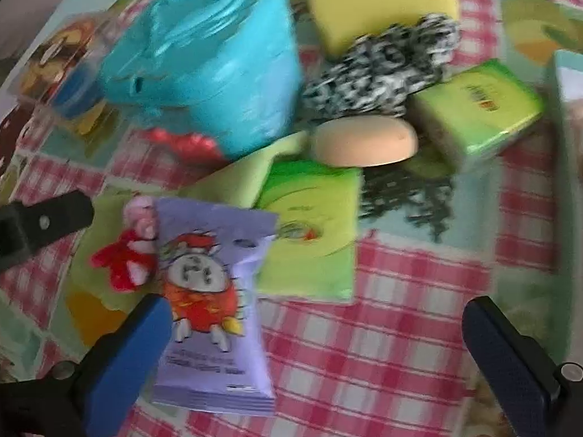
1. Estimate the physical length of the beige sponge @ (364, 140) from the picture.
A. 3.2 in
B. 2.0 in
B
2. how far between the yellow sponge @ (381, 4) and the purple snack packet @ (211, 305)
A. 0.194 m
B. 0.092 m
A
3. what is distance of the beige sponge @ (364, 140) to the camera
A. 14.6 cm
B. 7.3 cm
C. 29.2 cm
A
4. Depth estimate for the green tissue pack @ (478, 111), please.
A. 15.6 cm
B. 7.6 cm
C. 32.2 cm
A
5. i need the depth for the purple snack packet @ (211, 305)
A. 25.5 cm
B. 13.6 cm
B
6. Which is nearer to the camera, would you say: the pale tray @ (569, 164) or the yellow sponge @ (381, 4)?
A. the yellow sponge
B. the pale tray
B
